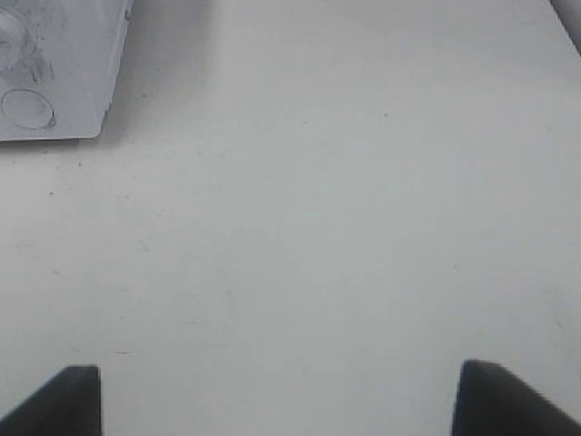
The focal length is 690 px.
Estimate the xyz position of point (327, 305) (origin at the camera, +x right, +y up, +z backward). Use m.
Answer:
(0.023, -0.055, -0.431)

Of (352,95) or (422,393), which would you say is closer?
(422,393)

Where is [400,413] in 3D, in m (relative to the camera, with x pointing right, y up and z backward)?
(0.061, -0.108, -0.381)

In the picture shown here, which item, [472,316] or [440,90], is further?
[440,90]

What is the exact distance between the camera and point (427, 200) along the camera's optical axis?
1.614ft

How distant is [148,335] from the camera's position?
1.368 ft

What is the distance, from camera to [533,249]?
0.461 metres

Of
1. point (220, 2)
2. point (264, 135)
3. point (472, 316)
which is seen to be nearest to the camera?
point (472, 316)

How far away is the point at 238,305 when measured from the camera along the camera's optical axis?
1.416 ft

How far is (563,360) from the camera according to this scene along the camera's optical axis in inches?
15.88

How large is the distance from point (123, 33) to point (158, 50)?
3.6cm

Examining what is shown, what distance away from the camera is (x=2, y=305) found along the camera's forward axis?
43.4cm

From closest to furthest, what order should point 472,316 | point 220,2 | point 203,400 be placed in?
point 203,400 → point 472,316 → point 220,2

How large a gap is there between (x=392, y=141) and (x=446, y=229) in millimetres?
96

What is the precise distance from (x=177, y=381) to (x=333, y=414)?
9.2 centimetres

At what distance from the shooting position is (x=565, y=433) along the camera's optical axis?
0.302ft

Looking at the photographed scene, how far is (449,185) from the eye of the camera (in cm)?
50.2

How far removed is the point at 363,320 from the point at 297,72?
0.262 m

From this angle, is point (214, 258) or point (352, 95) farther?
point (352, 95)

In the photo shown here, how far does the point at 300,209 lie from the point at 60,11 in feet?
0.666

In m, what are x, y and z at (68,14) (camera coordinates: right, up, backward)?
(-0.143, 0.131, -0.446)

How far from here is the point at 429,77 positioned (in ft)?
1.938

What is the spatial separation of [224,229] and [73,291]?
10.7 cm
